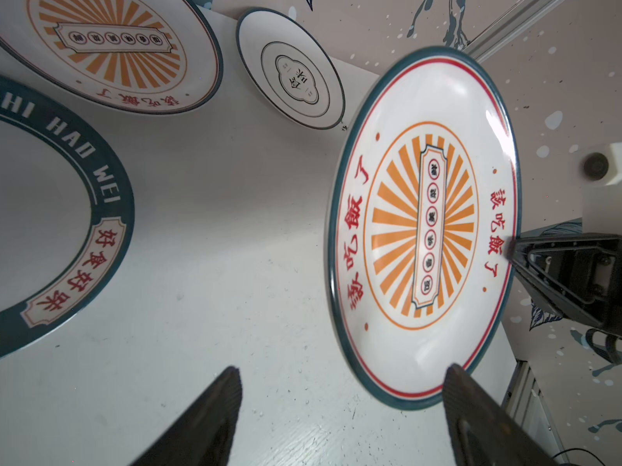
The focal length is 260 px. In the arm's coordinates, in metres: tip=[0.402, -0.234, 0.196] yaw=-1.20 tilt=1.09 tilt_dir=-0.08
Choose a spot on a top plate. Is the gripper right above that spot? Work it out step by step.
Top plate: at (424, 214)
Where the gripper would land: (198, 373)
Gap right in the image ≈ 0.057 m
Gap up in the image ≈ 0.079 m
Image right, in the arm's axes = (cos(yaw), sin(yaw)) = (cos(-1.20), sin(-1.20)) = (0.362, -0.932)
Image up, in the arm's axes = (-sin(yaw), cos(yaw)) = (0.932, 0.362)
Move = gap right · image right + gap up · image up = 0.057 · (0.362, -0.932) + 0.079 · (0.932, 0.362) = (0.094, -0.025) m
Target = tip + move = (0.402, -0.234) + (0.094, -0.025) = (0.496, -0.259) m
Distance to move = √(0.094² + (-0.025)²) = 0.097 m
Lined up (within 0.02 m)? 0.097 ≥ 0.02, so no
